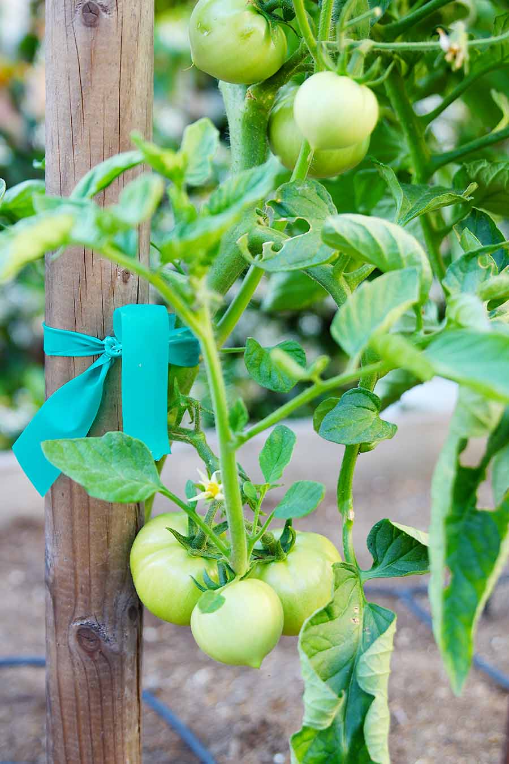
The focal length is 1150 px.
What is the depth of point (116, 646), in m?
0.679
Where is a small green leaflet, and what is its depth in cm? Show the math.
Position in the image: (107, 466)
Opposite edges: (42, 446), (161, 483)
Span in pixels = sqrt((161 - 42)**2 + (483 - 446)**2) = 125 px
Real span ~ 6.2 cm
Depth = focal length * real span / span in pixels = 1150 * 6.2 / 125 = 57.0 cm
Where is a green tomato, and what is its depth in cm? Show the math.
Position in the image: (167, 569)
Opposite edges: (157, 515), (179, 625)
Span in pixels = sqrt((179 - 157)**2 + (625 - 515)**2) = 112 px
Real span ~ 5.9 cm
Depth = focal length * real span / span in pixels = 1150 * 5.9 / 112 = 60.6 cm
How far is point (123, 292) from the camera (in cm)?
64.7
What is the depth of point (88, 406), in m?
0.633
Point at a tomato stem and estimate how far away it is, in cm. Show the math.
Position in the image: (225, 445)
Opposite edges: (205, 305), (244, 574)
Span in pixels = sqrt((244 - 205)**2 + (574 - 305)**2) = 272 px
Real span ~ 12.5 cm
Depth = focal length * real span / span in pixels = 1150 * 12.5 / 272 = 52.8 cm
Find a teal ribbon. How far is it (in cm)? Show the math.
Position in the image: (87, 389)
Opposite edges: (21, 465), (174, 326)
Span in pixels = sqrt((174 - 21)**2 + (465 - 326)**2) = 207 px
Real span ~ 11.4 cm
Depth = focal length * real span / span in pixels = 1150 * 11.4 / 207 = 63.3 cm
